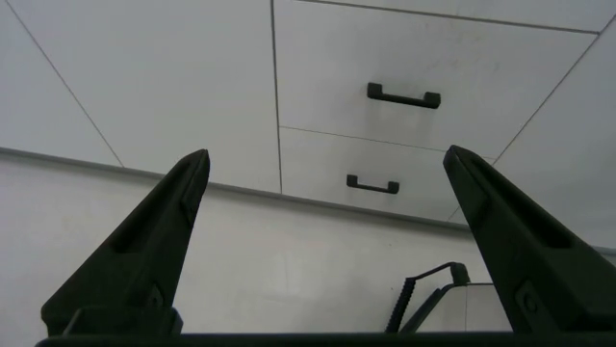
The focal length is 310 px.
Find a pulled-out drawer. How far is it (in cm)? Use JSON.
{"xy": [493, 66], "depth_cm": 37.9}
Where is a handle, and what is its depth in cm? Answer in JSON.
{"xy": [430, 101], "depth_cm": 42.1}
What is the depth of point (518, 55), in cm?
36.4
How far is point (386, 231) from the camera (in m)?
0.782
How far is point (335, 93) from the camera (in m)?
0.453
